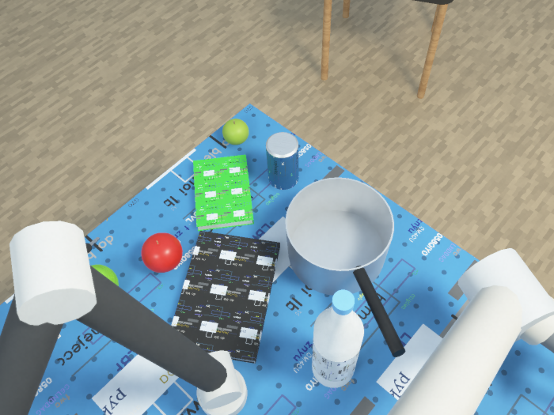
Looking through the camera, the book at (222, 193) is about 120.0 cm away.
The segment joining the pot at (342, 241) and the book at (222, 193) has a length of 27.2 cm.
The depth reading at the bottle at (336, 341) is 82.2 cm.
